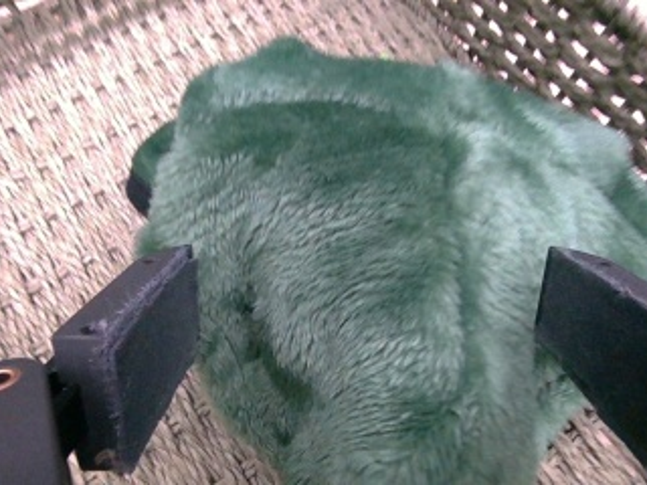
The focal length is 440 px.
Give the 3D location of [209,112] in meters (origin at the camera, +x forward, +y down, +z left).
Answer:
(0.117, -0.035, 0.030)

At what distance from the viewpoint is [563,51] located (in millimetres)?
159

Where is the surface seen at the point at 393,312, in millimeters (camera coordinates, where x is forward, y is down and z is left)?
(94, 15, -15)

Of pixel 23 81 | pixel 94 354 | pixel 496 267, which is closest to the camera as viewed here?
pixel 94 354

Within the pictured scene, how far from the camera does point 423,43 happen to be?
21.1 centimetres

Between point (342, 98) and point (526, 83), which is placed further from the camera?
point (526, 83)

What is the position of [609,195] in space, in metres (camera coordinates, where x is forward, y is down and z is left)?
(0.118, -0.013, -0.078)

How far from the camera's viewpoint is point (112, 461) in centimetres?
6.6

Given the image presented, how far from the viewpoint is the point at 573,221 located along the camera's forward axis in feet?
0.328

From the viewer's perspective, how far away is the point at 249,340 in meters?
0.103

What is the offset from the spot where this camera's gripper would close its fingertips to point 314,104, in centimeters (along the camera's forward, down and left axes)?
(0.1, -4.4, 1.4)

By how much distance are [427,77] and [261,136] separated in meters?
0.046

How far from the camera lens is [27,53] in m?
0.214

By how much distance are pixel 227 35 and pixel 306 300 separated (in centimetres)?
16.8

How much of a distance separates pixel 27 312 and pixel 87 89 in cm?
10.5

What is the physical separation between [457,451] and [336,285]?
0.139 ft

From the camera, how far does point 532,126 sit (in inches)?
4.55

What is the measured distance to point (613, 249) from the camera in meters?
0.096

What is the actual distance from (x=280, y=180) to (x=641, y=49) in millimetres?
121

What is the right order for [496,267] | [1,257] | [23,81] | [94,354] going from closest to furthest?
[94,354] → [496,267] → [1,257] → [23,81]

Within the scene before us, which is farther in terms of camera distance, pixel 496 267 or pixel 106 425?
pixel 496 267

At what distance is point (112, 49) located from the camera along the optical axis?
214 mm

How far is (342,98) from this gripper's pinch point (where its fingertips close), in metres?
0.046

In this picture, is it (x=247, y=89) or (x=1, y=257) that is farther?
(x=1, y=257)

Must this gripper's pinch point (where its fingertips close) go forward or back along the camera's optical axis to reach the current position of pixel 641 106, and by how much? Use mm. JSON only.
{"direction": "forward", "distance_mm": 30}

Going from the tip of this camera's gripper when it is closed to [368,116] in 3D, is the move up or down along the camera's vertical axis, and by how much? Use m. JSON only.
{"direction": "up", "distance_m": 0.039}
